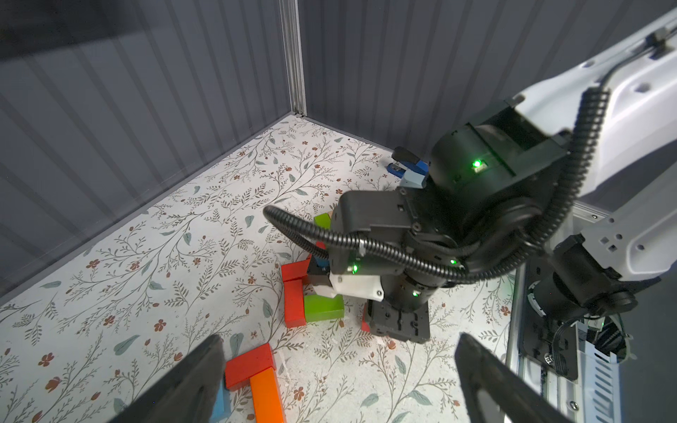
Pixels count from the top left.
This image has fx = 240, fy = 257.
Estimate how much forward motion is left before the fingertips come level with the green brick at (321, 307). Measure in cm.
Approximately 19.6cm.
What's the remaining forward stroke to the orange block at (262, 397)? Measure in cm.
Approximately 9.9cm.
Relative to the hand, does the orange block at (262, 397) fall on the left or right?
Left.
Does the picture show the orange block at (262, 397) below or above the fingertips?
Below.
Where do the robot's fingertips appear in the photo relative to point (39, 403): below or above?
Above.
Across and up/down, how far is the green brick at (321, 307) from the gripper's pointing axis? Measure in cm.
Left 2.6cm; down 19.5cm.
